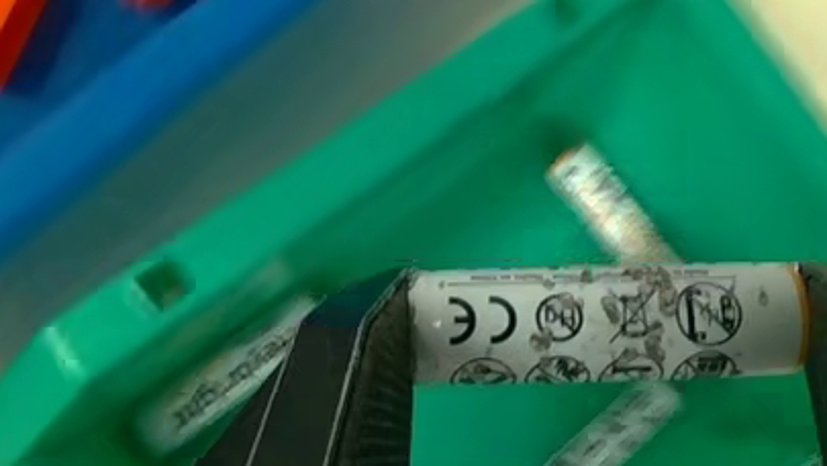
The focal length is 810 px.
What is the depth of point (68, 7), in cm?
19.5
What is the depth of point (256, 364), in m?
0.187
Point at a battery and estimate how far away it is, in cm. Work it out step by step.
Location: (601, 323)
Edge pixels: (414, 329), (806, 318)
Size in pixels = √((806 - 414)² + (329 - 318)²) = 392 px
Real size ≈ 4.8 cm
Depth = focal length · real size / size in pixels = 810 · 4.8 / 392 = 9.9 cm
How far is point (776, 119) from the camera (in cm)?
17.6
